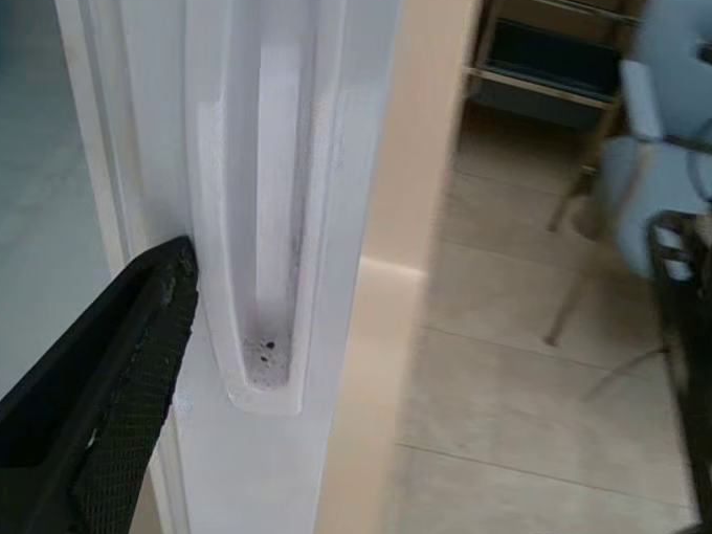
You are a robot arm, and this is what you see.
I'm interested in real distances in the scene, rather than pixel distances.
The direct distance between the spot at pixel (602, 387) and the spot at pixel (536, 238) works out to 0.5 m.
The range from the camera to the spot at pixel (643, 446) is 1.5 m.
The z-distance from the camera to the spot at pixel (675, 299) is 0.6 m.
